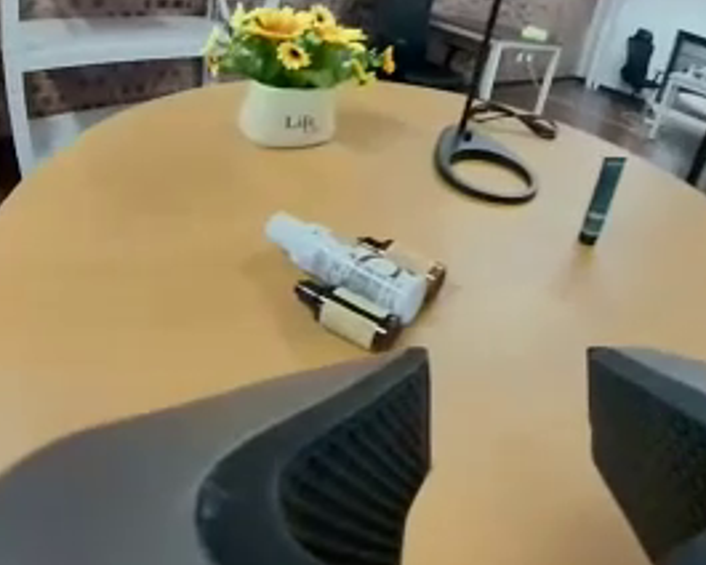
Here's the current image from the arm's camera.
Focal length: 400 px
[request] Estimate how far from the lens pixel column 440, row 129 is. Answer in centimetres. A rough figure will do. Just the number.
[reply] 64
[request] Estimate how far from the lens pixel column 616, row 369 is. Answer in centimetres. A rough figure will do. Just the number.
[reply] 9
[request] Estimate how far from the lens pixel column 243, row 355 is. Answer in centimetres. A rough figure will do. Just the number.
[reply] 30
